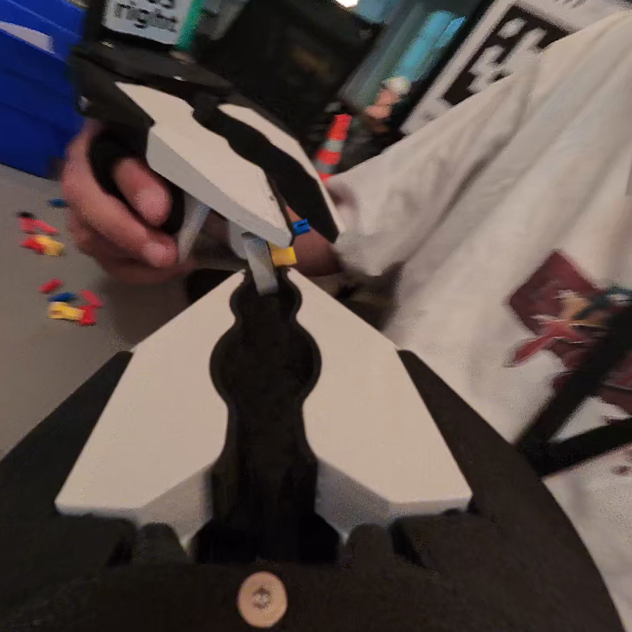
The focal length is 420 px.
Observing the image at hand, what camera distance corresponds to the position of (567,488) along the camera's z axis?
0.858ft

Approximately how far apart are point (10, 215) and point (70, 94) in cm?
10.2

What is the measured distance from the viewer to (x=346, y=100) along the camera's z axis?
3685 millimetres

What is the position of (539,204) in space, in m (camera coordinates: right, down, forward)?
(0.157, -0.080, 0.317)

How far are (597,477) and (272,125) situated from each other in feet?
0.85

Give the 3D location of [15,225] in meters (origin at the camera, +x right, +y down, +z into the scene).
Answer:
(-0.217, -0.065, 0.276)

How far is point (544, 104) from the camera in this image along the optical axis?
1.142 ft

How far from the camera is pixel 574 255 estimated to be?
296 millimetres

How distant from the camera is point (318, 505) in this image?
77 mm

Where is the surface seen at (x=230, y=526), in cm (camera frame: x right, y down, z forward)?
(-4.5, 10.7, 20.9)

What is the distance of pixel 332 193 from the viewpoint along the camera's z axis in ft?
1.52

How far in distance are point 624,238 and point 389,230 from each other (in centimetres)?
19.3

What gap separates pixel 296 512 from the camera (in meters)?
0.22

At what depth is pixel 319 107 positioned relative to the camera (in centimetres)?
109.6

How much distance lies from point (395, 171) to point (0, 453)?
15.30 inches

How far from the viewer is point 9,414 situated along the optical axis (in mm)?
185

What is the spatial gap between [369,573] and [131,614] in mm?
29
